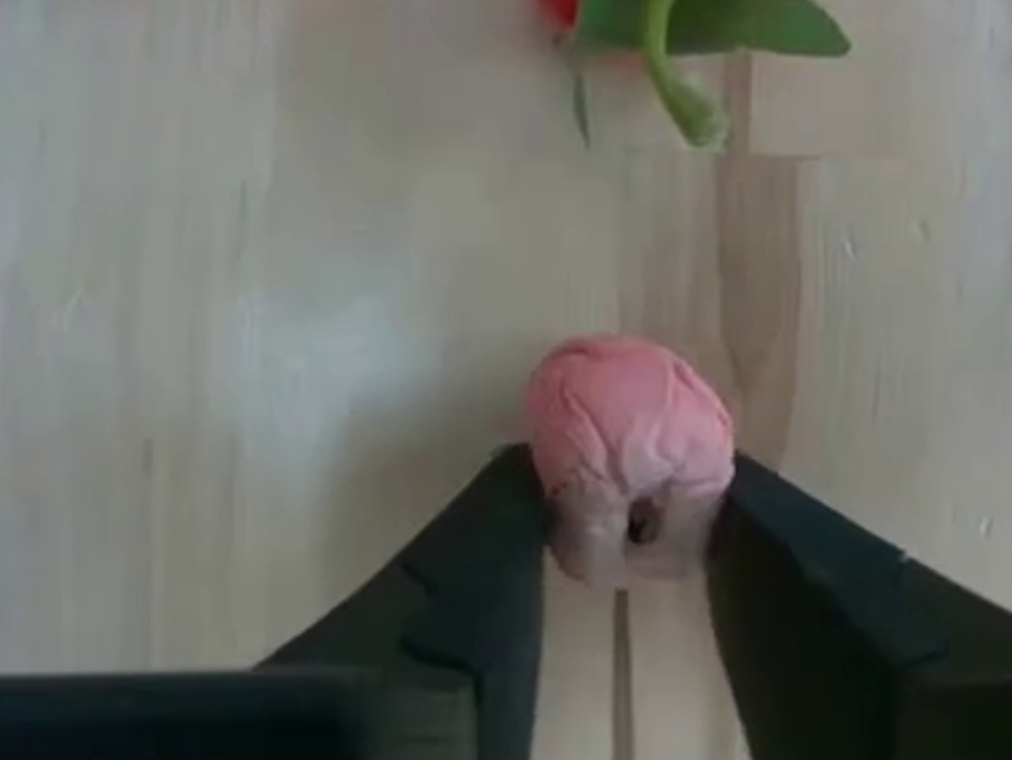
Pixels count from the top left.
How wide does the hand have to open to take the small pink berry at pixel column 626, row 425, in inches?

About 0.8 in across.

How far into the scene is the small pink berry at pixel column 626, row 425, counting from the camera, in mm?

Estimated at 91 mm.

